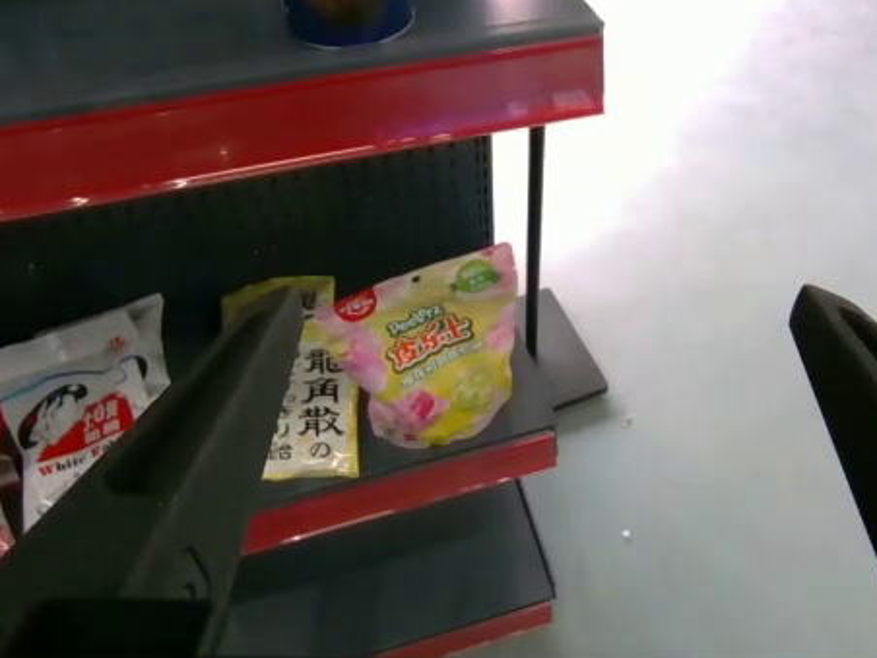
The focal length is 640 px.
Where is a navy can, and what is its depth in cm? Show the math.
Pixel: (348, 12)
Opposite edges: (288, 13), (412, 13)
Span in pixels = 412 - 288 = 124 px
True span ≈ 6.0 cm
Distance = focal length · true span / span in pixels = 640 · 6.0 / 124 = 31.0 cm
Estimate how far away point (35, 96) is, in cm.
29.0
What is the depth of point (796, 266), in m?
1.543
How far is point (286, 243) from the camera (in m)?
0.756
